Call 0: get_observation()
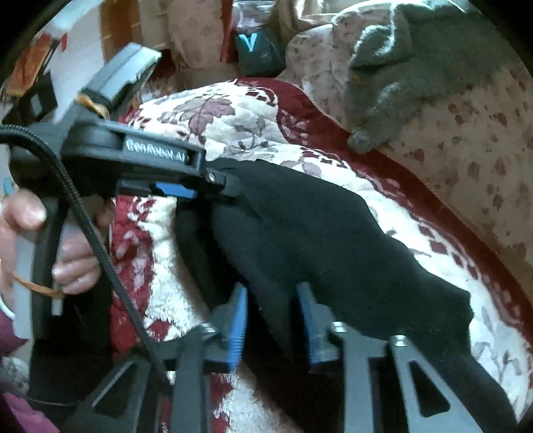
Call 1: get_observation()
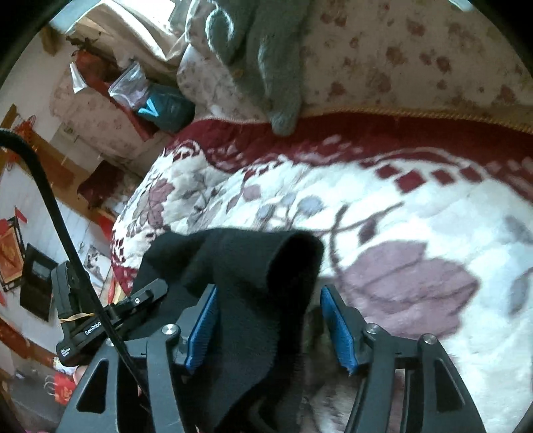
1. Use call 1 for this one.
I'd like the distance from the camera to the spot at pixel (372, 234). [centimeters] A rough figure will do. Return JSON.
{"value_cm": 14}
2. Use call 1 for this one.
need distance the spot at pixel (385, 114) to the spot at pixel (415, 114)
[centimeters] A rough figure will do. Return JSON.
{"value_cm": 5}
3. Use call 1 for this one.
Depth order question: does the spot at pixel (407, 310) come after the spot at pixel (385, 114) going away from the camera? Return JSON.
{"value": false}
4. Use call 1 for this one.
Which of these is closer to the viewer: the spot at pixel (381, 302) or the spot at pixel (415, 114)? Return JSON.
{"value": "spot at pixel (381, 302)"}
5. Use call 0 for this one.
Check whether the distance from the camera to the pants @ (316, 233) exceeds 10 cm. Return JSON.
{"value": true}
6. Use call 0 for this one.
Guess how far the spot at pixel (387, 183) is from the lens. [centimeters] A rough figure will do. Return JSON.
{"value_cm": 28}
